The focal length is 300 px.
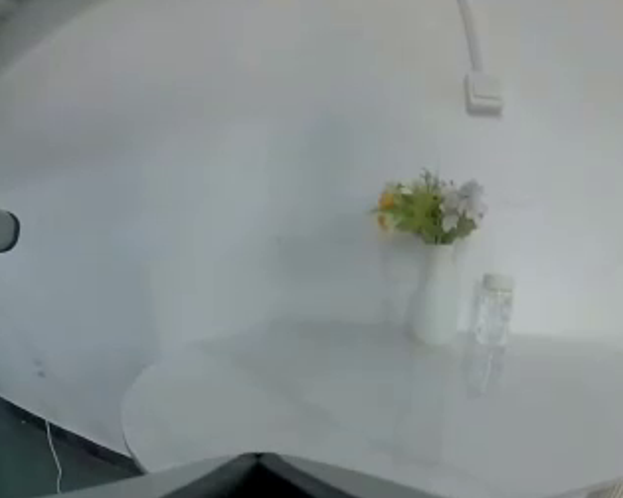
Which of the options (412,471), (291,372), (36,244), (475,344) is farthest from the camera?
(36,244)

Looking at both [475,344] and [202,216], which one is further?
[202,216]

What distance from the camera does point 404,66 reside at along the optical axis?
74.0 centimetres

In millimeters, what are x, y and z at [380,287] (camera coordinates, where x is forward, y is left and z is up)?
(747, -175, -93)

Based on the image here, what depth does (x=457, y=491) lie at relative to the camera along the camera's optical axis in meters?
0.19

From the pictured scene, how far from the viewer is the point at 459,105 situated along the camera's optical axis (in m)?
0.72

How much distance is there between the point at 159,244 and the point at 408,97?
2.653 feet

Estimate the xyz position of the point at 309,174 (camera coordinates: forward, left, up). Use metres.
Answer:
(0.782, 0.003, 0.191)

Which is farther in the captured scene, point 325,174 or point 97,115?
point 97,115

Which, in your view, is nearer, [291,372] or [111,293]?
[291,372]

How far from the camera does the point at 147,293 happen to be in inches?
34.40

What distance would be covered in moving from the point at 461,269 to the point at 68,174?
4.464 feet

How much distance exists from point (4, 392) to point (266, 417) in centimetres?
204.5

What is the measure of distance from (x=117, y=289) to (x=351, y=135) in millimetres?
882

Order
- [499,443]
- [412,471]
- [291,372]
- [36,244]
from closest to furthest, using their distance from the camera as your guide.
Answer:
[412,471] → [499,443] → [291,372] → [36,244]

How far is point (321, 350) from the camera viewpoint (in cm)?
54.6

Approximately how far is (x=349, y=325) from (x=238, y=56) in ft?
2.70

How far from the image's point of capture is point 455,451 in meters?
0.25

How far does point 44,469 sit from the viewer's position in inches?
30.61

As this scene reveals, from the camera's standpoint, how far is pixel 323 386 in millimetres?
397

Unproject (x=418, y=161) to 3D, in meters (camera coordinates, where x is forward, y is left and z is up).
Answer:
(0.735, -0.261, 0.218)

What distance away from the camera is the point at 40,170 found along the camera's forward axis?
0.98 metres

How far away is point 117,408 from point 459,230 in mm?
1282
